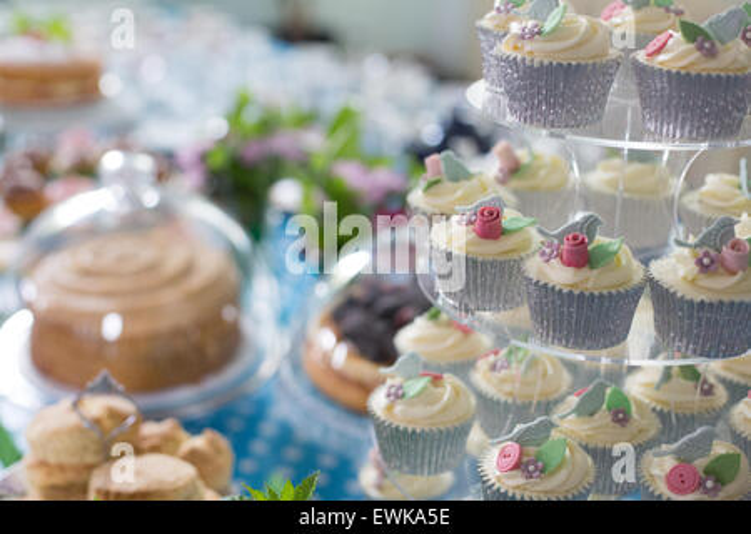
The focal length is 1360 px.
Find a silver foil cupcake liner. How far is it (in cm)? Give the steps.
Pixel: (556, 90)
Endpoints: (504, 87), (609, 92)
Apparent size = sqrt((609 - 504)^2 + (92 - 87)^2) = 105 px
Actual size: about 6.6 cm
Depth = focal length * actual size / apparent size = 1360 * 6.6 / 105 = 85.5 cm
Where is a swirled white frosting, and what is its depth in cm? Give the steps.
Pixel: (564, 42)
Endpoints: (501, 44), (609, 39)
Apparent size = sqrt((609 - 501)^2 + (44 - 39)^2) = 108 px
Actual size: about 6.8 cm
Depth = focal length * actual size / apparent size = 1360 * 6.8 / 108 = 85.6 cm
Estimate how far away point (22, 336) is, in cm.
127.2
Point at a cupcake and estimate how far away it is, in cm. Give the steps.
Pixel: (583, 287)
Endpoints: (583, 214), (583, 349)
Apparent size = 349 - 214 = 135 px
Actual size: about 8.5 cm
Depth = focal length * actual size / apparent size = 1360 * 8.5 / 135 = 85.6 cm
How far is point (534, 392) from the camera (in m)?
0.964
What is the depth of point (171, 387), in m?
1.236
